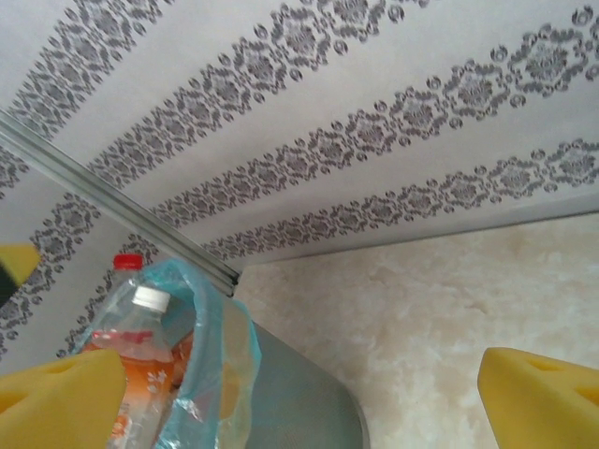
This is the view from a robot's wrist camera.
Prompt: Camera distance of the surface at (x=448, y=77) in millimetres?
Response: 354

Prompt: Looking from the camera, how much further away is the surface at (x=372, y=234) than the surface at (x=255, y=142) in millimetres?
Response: 101

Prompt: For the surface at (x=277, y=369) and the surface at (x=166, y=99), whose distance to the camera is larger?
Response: surface at (x=166, y=99)

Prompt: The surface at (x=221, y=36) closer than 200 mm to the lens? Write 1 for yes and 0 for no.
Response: 0

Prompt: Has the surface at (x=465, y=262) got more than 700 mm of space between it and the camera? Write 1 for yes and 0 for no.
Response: 0

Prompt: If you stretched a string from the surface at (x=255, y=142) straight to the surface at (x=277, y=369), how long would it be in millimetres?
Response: 296

